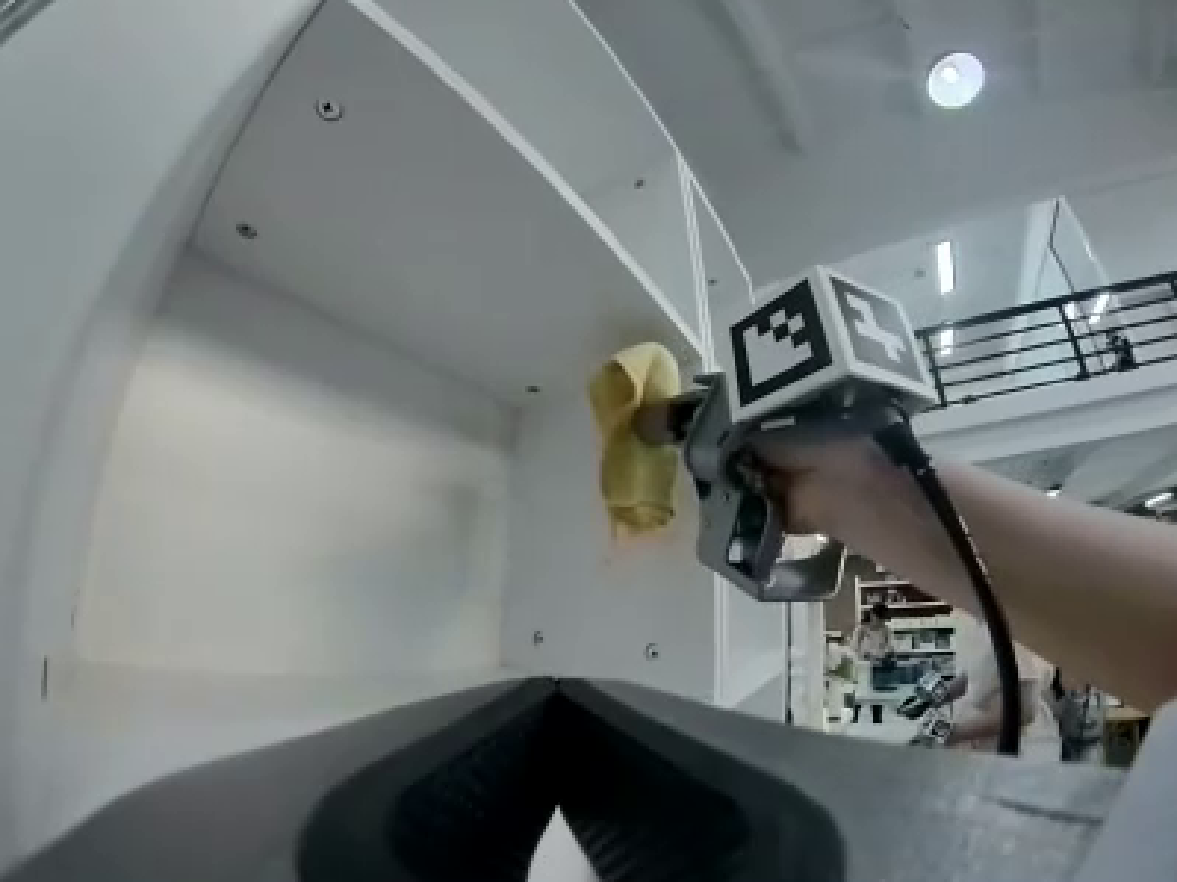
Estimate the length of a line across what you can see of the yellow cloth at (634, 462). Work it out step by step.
Actual size ≈ 14.6 cm
Edges: (634, 349), (634, 532)
Apparent size = 532 - 349 = 183 px
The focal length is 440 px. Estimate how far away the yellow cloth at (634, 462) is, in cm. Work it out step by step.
Depth = focal length · actual size / apparent size = 440 · 14.6 / 183 = 35.1 cm
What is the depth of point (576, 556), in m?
0.44
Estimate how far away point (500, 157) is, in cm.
21.7
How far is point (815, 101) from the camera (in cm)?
244.8
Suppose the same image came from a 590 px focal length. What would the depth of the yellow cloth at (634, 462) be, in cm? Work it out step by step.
Depth = focal length · actual size / apparent size = 590 · 14.6 / 183 = 47.1 cm
